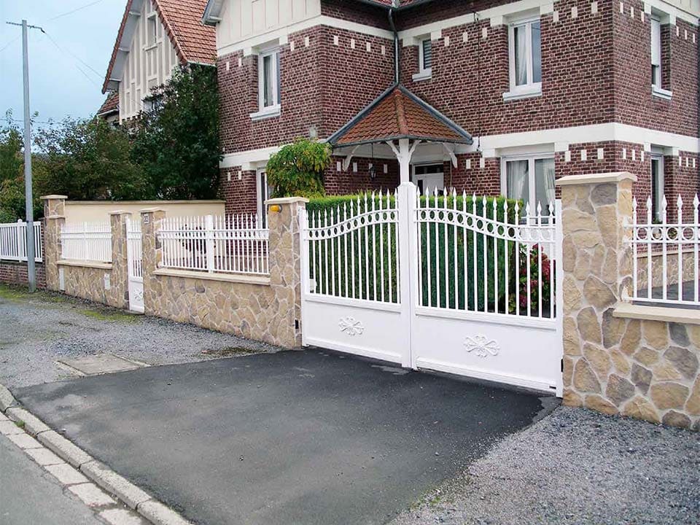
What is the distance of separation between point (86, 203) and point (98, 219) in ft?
2.10

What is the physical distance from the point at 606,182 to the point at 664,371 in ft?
5.48

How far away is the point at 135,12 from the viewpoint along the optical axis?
83.7ft

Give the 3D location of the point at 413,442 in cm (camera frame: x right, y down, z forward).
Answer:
(51, 147, 604)

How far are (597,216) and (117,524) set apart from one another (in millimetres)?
4614

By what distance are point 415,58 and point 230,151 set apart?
5685mm

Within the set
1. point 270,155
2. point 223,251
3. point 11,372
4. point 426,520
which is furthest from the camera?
point 270,155

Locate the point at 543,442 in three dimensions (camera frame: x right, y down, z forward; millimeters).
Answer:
(1552, 1441, 5945)

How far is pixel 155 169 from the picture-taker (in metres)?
20.8

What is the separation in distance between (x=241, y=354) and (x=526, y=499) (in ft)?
19.2

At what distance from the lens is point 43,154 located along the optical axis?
2103cm

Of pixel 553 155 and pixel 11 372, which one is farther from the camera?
pixel 553 155

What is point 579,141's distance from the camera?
14977 millimetres

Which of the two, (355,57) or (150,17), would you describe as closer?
(355,57)

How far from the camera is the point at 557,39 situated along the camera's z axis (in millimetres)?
15125

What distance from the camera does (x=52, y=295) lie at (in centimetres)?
1800

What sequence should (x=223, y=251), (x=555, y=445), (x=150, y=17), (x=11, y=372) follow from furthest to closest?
1. (x=150, y=17)
2. (x=223, y=251)
3. (x=11, y=372)
4. (x=555, y=445)

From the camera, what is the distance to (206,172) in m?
20.8

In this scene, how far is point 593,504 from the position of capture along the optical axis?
4.75 m

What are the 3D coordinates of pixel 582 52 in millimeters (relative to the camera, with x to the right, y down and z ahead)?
(4637, -4200, 14812)

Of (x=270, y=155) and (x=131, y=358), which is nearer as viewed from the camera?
(x=131, y=358)

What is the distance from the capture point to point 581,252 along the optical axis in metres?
6.69

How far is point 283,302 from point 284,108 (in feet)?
30.2
